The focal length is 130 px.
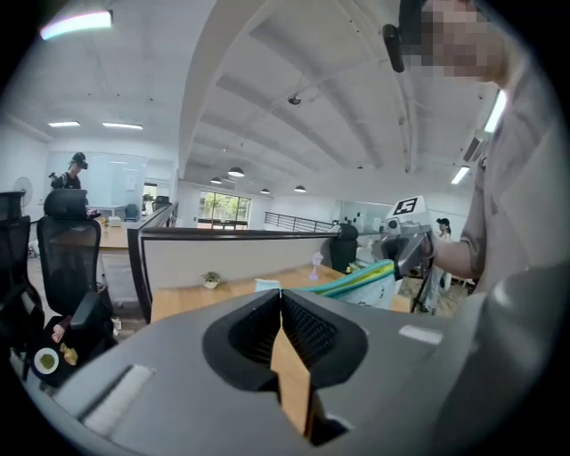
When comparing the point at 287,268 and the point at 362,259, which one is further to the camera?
the point at 362,259

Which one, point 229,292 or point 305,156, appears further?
point 305,156

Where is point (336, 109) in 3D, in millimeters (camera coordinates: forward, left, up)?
(2213, -1161, 2468)

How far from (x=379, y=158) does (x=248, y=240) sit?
5.811 m

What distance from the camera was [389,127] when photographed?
2369 mm

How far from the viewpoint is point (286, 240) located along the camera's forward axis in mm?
938

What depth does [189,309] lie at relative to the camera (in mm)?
408

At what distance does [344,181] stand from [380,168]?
67.27 inches

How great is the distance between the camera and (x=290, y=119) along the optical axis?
125.42 inches

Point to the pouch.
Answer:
[361,280]

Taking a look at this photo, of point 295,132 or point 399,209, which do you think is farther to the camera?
point 295,132

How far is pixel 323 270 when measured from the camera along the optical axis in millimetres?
1063

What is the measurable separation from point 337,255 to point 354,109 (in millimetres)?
3246

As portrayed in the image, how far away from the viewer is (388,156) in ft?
12.163

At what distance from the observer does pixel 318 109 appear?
2.637 metres

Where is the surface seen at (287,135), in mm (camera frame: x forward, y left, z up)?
(4071, -186, 3065)

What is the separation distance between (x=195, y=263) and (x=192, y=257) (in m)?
0.031

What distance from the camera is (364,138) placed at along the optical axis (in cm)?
318.2
